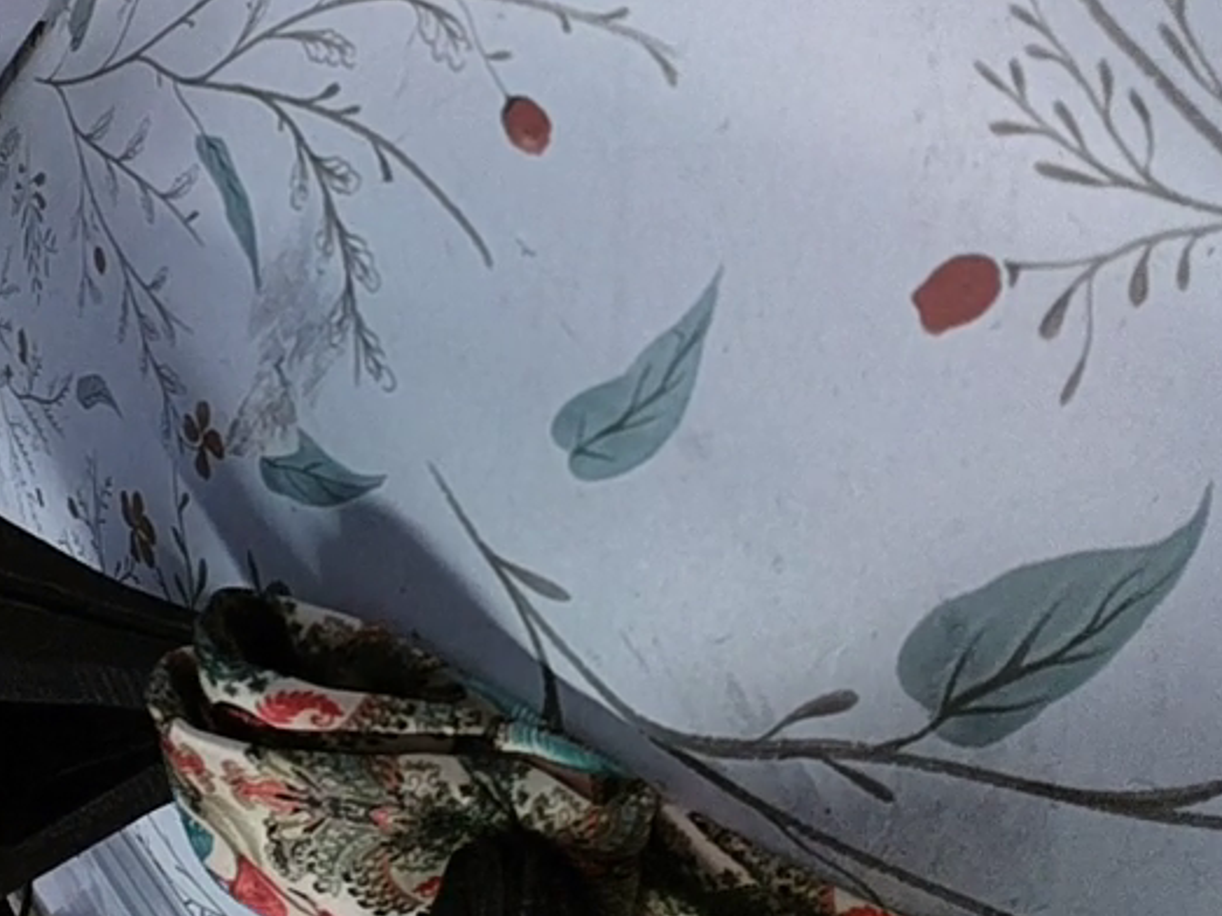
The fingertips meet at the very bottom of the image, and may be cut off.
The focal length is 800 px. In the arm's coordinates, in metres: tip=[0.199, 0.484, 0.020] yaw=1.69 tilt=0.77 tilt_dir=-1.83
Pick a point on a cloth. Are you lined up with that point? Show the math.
Cloth: pixel (337, 765)
Spot straight below the gripper: (550, 844)
Offset right in the picture ≈ -0.014 m
Offset up in the picture ≈ 0.018 m
Picture right, in the arm's axes = (cos(yaw), sin(yaw)) = (cos(1.69), sin(1.69)) = (-0.119, 0.993)
Picture up, in the arm's axes = (-sin(yaw), cos(yaw)) = (-0.993, -0.119)
Move = offset right × picture right + offset up × picture up = -0.014 × (-0.119, 0.993) + 0.018 × (-0.993, -0.119) = (-0.016, -0.016) m
New position = tip + move = (0.199, 0.484) + (-0.016, -0.016) = (0.183, 0.468) m
Distance to move = √((-0.016)² + (-0.016)²) = 0.023 m
Lined up (within 0.02 m)? 0.023 ≥ 0.02, so no
